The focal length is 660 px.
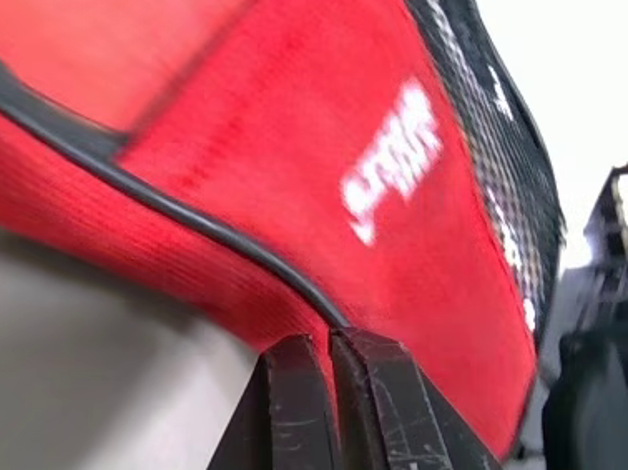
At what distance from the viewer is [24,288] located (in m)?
0.089

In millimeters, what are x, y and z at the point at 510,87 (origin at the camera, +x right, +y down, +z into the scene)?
(63, -47, 219)

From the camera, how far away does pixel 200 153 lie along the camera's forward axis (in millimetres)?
98

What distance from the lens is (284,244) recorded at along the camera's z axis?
0.104 m

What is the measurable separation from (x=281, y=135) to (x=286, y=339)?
0.034 metres

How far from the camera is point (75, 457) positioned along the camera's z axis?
9.7 cm

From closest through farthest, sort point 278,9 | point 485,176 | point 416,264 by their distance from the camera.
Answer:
point 278,9 < point 416,264 < point 485,176

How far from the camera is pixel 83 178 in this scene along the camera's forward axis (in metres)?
0.078

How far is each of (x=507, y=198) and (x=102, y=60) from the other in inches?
5.56

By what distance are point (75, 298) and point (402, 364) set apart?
0.049m

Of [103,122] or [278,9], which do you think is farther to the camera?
[278,9]

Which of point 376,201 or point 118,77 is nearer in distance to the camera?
point 118,77

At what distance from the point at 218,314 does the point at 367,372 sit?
0.104 ft

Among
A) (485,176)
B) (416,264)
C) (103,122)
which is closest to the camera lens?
(103,122)

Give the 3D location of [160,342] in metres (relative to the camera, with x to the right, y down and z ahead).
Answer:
(-0.025, 0.018, 0.104)

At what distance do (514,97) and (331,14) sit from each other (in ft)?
0.390

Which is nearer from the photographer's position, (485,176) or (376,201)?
(376,201)

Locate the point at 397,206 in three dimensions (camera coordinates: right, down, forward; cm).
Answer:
(1.7, -0.6, 13.6)

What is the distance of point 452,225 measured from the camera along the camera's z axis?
16.0cm

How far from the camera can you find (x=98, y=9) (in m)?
0.090

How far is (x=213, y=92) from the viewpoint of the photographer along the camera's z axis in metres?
0.097

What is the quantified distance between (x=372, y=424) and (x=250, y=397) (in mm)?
15

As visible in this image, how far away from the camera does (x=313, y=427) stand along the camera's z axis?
7.0 centimetres
